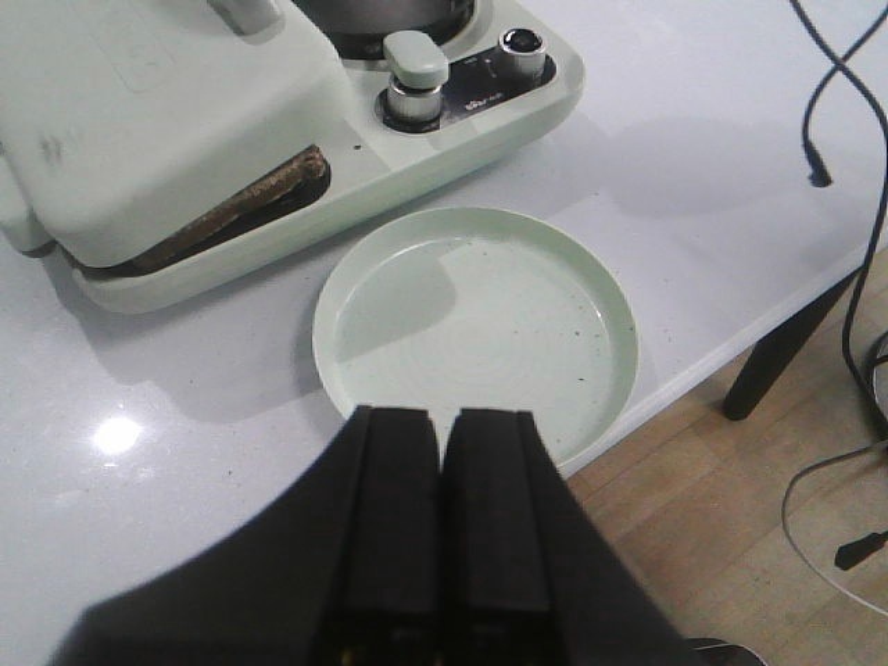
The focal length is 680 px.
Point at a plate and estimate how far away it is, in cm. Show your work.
Pixel: (458, 308)
Opposite edges: (320, 302), (637, 355)
Size in the image = √((637 - 320)² + (355 - 302)²) = 321 px
True size ≈ 18.4 cm
Depth = focal length × true size / size in the image = 680 × 18.4 / 321 = 39.0 cm
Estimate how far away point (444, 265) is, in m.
0.429
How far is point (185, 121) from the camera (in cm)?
32.6
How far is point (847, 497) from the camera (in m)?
1.189
